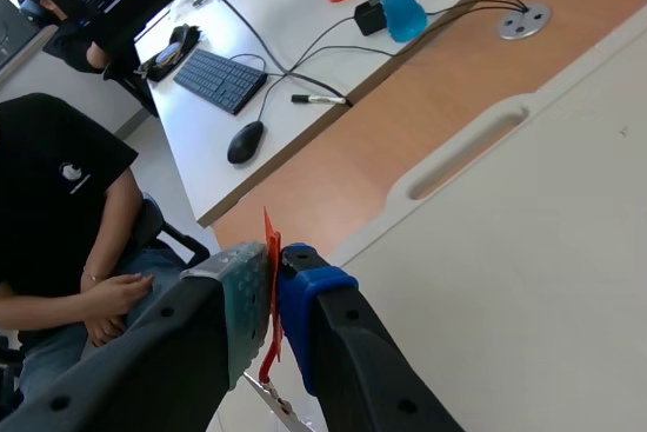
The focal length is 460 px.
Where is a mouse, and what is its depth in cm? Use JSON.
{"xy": [245, 144], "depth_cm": 86.4}
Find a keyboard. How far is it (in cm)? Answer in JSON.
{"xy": [226, 82], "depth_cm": 105.7}
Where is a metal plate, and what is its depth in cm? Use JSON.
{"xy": [517, 26], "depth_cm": 68.7}
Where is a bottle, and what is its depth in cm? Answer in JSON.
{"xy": [404, 14], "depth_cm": 78.1}
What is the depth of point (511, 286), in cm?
26.5
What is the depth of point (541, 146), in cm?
30.1
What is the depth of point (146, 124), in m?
3.012
